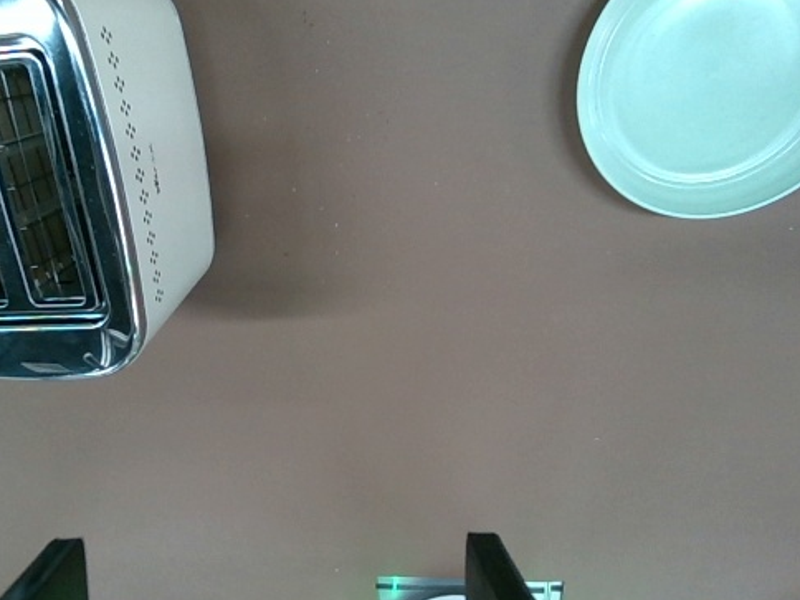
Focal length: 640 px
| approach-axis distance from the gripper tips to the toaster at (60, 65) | 18.5 cm. |
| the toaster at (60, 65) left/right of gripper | Left. |
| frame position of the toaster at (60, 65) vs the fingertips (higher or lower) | Higher. |
